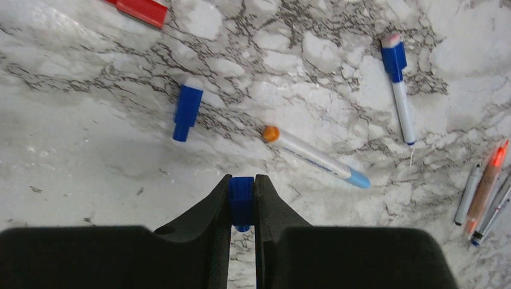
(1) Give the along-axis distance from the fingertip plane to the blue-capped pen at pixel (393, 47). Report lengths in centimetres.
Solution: 11.2 cm
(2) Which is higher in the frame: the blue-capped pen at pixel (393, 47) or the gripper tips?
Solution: the blue-capped pen at pixel (393, 47)
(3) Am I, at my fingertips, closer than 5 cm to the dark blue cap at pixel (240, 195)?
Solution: yes
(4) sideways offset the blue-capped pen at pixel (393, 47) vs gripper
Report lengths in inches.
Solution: 4.6 in to the right
